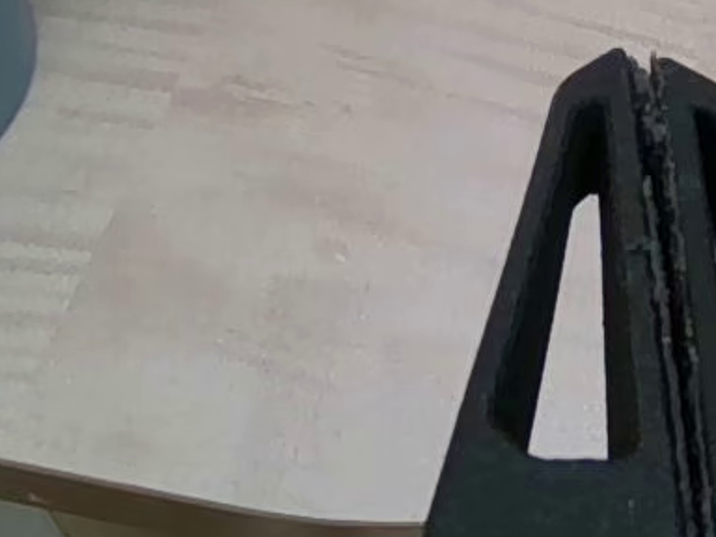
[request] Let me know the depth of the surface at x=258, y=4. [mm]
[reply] 324 mm
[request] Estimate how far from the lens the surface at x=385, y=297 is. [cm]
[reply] 27.1 cm
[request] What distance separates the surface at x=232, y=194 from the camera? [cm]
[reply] 28.8 cm
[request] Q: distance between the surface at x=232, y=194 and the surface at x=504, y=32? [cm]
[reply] 8.7 cm
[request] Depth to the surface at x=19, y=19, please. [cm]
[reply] 30.1 cm
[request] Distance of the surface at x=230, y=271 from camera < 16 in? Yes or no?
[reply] Yes
